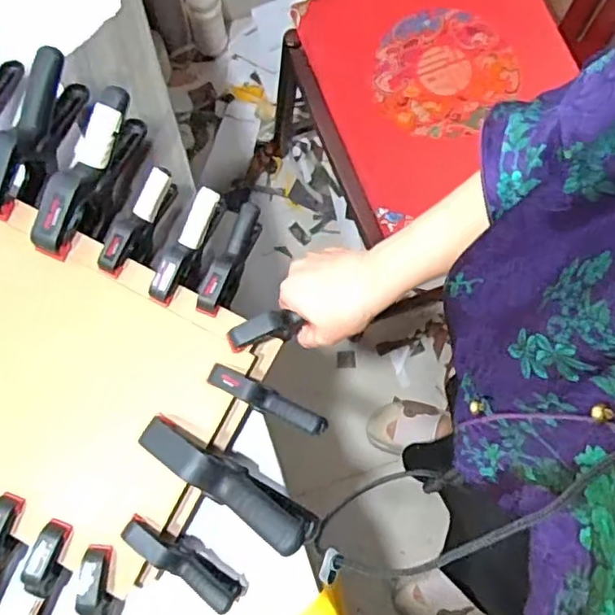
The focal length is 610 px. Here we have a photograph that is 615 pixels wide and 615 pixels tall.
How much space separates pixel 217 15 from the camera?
59.91 inches

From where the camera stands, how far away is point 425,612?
1246 mm

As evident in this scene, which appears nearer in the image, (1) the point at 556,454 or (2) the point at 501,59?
(1) the point at 556,454

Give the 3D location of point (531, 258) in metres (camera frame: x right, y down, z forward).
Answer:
(0.127, -0.028, 0.344)

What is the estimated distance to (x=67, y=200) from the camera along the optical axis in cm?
55.4

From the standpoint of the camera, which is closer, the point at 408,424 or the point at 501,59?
the point at 501,59

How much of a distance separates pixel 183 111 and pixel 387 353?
817mm

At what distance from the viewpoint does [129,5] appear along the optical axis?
27.93 inches

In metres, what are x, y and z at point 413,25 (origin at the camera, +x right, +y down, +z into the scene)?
(0.184, -0.490, 1.058)

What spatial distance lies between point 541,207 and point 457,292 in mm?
108

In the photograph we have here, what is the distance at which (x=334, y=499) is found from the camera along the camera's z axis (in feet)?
4.131

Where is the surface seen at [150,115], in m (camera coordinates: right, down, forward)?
(-0.178, -0.217, 0.688)

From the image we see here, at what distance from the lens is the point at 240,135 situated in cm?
154.7

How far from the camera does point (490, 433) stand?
1.248 ft

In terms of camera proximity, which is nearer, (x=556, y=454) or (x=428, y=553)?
(x=556, y=454)

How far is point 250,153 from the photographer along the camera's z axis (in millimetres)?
1532

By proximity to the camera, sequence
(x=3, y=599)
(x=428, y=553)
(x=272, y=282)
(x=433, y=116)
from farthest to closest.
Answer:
(x=272, y=282), (x=428, y=553), (x=433, y=116), (x=3, y=599)

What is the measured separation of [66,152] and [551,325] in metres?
0.569

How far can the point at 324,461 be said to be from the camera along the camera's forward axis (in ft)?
4.258

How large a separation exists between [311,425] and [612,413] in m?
0.282

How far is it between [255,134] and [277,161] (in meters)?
0.092

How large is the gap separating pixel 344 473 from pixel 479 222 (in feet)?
3.152

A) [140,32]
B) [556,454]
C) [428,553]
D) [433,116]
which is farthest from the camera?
[428,553]
